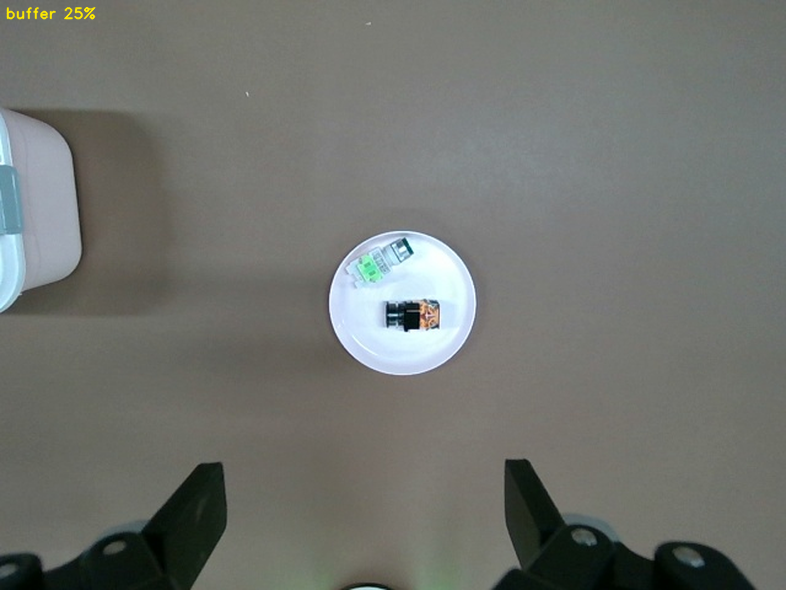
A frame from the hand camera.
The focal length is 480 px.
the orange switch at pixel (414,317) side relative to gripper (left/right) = right
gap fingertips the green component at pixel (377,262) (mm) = 426
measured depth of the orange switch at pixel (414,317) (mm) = 589
